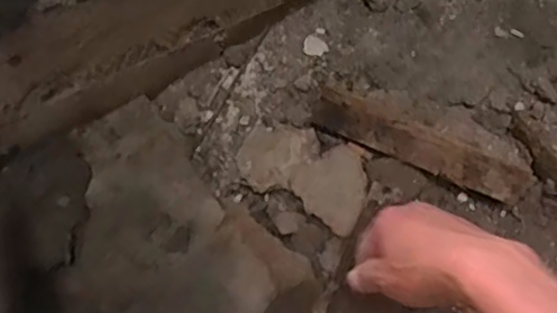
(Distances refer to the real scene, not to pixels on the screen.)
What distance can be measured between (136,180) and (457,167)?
0.343 m

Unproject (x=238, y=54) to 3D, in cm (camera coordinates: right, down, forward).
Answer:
(-4.6, -11.9, 73.7)

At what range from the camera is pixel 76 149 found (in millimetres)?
700

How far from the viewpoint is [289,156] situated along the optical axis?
69.8 centimetres

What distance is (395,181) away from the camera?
69.8 centimetres

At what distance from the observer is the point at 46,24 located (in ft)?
1.843

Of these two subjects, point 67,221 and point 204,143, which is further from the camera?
point 204,143

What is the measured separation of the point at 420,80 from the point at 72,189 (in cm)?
39.4

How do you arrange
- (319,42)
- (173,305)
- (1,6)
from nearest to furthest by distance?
(1,6) → (173,305) → (319,42)

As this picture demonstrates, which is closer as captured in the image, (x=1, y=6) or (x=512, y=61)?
(x=1, y=6)

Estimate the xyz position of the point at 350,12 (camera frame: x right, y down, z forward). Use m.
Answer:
(0.085, -0.169, 0.732)

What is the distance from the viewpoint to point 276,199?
0.715m

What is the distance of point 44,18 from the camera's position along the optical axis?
21.73 inches

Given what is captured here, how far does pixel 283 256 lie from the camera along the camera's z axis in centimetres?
67.1

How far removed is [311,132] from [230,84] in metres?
0.112

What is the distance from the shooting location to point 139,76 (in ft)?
2.330

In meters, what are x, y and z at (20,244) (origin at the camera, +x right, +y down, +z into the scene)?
(-0.245, 0.082, 0.633)

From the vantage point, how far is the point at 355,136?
697mm

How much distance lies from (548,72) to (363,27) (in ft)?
0.697

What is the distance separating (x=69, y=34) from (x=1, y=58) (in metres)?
0.060

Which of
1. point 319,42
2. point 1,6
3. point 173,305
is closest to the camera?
point 1,6

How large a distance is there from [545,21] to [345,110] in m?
0.249
